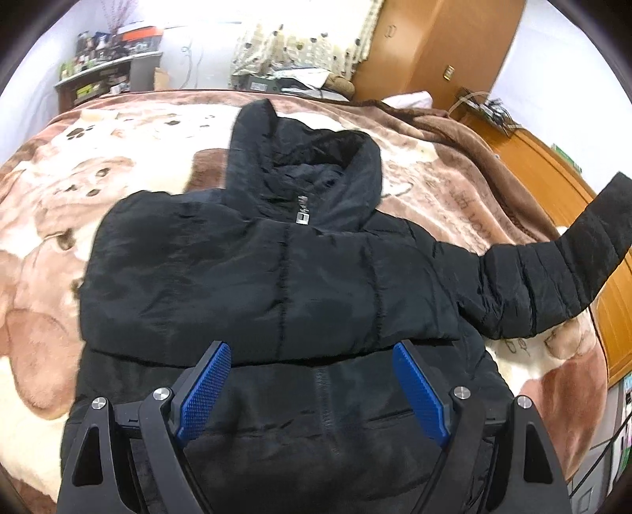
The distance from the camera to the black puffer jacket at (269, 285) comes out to 20.3 cm.
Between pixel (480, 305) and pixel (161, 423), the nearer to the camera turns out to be pixel (161, 423).
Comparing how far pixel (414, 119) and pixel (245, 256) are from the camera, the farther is pixel (414, 119).
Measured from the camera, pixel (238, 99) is 70.9 cm away.
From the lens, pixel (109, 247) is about 16.8 cm away.
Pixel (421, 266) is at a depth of 28.2 cm.
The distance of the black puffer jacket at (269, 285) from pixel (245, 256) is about 3.5 cm.
